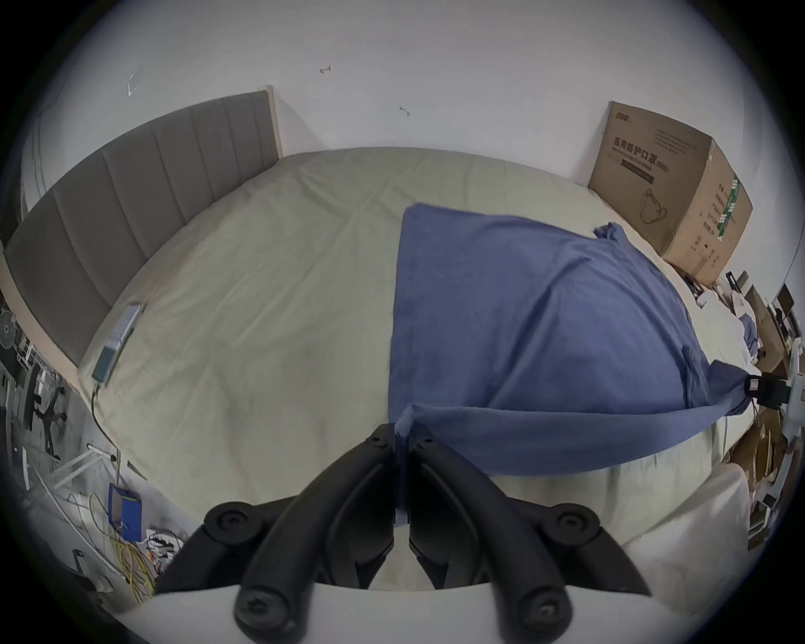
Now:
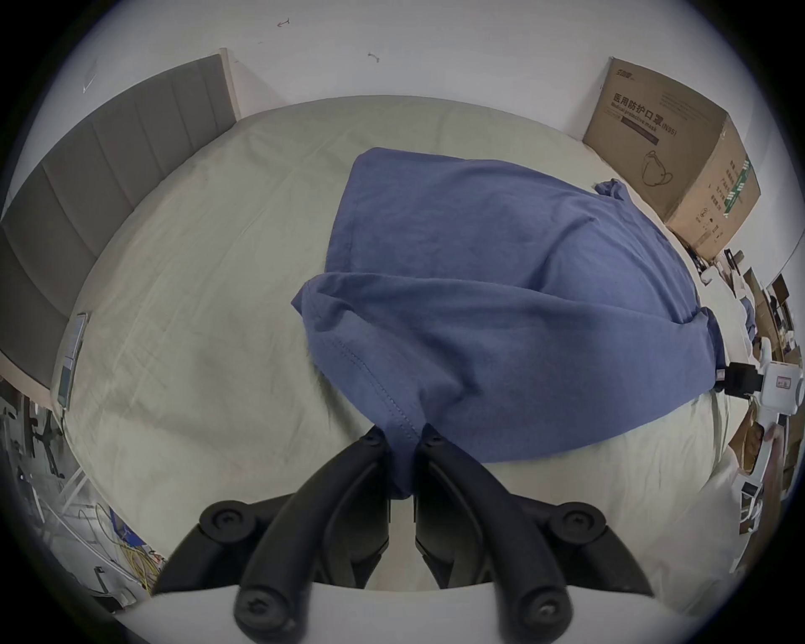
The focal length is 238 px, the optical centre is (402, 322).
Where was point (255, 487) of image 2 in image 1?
[342, 438]
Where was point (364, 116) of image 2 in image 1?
[402, 170]
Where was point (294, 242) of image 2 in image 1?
[367, 271]
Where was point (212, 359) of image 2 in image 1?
[305, 347]
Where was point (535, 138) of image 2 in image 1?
[544, 189]
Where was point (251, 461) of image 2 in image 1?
[340, 418]
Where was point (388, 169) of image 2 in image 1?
[431, 221]
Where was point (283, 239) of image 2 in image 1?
[358, 268]
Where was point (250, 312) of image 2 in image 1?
[339, 316]
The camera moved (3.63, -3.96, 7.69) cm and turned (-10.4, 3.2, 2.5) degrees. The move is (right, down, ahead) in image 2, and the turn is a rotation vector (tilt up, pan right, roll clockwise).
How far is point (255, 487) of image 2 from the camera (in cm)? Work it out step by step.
Match in image 1: (342, 438)
Lens distortion: too large to triangulate
Estimated depth ≈ 10.6 cm
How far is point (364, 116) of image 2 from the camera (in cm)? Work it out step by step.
Match in image 1: (402, 170)
Lens distortion: too large to triangulate
Estimated depth ≈ 41.9 cm
